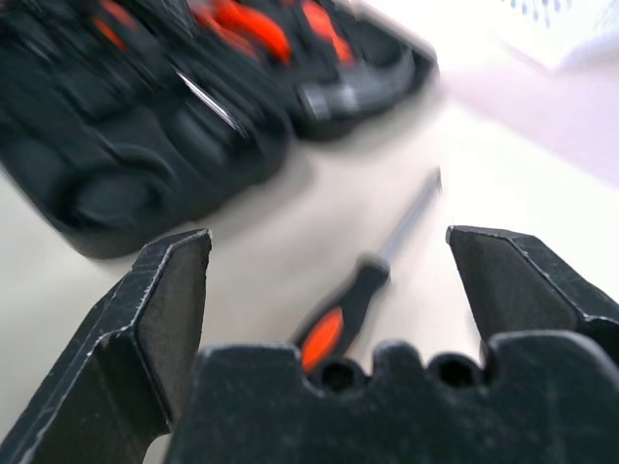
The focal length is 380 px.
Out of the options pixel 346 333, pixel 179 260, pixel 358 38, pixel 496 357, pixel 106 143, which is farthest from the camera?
pixel 358 38

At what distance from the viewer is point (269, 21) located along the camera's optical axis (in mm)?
302

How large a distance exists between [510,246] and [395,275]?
5.11 inches

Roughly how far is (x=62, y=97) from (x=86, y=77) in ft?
0.065

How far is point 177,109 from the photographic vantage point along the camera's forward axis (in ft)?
0.789

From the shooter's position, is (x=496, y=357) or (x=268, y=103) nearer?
(x=496, y=357)

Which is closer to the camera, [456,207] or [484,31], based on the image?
[456,207]

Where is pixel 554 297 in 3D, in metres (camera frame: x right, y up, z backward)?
(0.041, -0.011, -0.062)

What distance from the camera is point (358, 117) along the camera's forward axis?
0.832 ft

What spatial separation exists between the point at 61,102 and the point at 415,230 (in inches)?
9.21

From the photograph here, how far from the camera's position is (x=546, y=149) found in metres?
0.289

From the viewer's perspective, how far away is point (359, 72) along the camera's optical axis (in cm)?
27.7

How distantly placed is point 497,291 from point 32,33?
0.344m

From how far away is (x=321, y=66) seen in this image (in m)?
0.279

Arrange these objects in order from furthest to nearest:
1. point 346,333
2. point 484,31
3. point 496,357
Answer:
1. point 484,31
2. point 346,333
3. point 496,357

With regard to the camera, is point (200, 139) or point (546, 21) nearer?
point (200, 139)

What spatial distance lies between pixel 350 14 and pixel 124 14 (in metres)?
0.182

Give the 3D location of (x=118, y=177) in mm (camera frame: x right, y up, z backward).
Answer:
(-100, 28, -204)

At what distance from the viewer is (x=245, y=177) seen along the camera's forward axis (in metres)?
0.211

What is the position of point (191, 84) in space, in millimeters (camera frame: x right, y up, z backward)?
(-77, 98, -258)

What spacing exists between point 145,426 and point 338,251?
15.4cm

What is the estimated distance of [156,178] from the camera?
0.204 meters

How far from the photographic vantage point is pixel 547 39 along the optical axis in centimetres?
35.7
